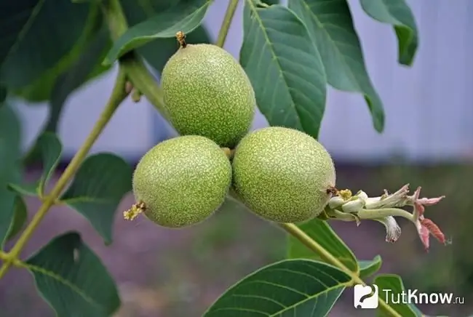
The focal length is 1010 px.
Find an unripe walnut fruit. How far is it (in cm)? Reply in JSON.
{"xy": [283, 174], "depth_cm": 36.8}
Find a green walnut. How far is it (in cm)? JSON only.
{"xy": [208, 94], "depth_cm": 38.6}
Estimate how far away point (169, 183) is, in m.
0.36
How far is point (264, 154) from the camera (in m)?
0.37
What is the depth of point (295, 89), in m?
0.42
